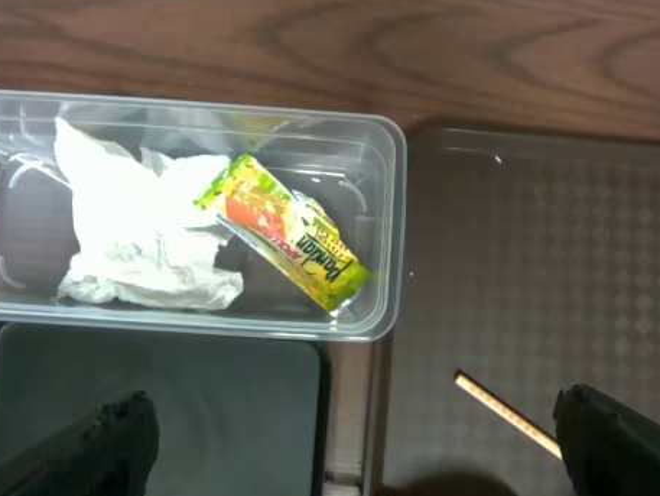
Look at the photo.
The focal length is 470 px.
Query: How far forward is the snack wrapper, measured from the fingertips along where the gripper points in inches? Return JSON.
Result: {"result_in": 10.1}
Query: how much to nudge the hand left or right for the snack wrapper
(Unit: inches) Return JSON. Use signs: + is right.
Result: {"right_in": -2.3}
